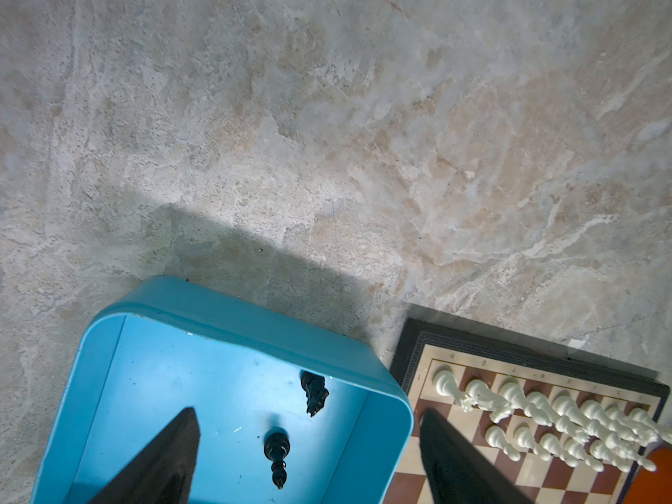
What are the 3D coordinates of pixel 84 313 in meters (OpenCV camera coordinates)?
(-0.162, 0.037, 0.166)

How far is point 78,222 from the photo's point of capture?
0.518 feet

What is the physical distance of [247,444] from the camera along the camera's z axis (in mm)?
206

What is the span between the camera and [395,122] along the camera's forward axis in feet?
0.665

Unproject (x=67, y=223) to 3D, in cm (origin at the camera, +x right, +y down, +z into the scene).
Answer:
(-16.2, -1.6, 15.6)

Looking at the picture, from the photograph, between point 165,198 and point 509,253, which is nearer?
point 165,198

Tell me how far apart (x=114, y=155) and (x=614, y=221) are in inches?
15.27

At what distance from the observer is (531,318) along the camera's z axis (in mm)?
263

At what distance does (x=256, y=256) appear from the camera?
0.625ft

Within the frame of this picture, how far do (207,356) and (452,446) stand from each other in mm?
165

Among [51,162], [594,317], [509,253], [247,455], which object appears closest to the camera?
[51,162]

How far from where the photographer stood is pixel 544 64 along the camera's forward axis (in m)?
0.227

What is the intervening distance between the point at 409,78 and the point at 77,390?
0.854ft

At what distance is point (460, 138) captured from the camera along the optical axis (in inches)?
8.60

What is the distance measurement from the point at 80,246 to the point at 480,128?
0.920ft

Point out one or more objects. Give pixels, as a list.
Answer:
- blue tray (217, 314)

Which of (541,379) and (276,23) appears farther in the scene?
(541,379)

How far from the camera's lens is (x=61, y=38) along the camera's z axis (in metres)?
0.144
